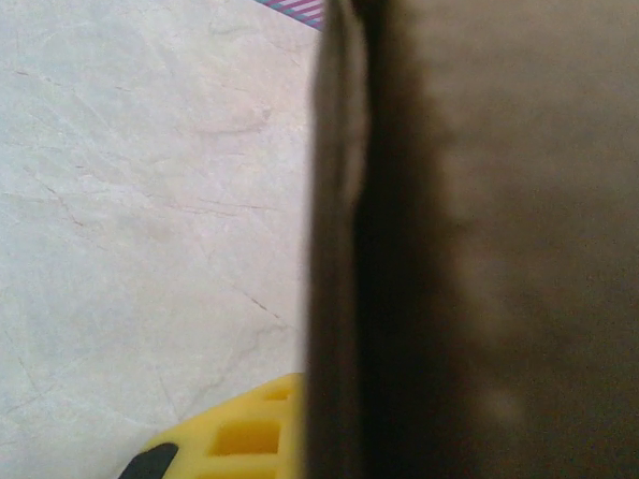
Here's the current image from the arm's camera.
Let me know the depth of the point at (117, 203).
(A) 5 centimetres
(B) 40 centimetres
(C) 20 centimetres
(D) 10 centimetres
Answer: C
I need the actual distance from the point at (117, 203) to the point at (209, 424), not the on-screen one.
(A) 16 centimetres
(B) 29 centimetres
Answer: A
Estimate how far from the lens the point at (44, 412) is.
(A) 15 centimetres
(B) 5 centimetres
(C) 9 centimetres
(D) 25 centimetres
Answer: A
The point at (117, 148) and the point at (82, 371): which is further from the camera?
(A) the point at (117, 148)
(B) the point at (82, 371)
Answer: A
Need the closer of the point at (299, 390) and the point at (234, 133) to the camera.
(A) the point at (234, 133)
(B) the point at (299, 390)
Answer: B
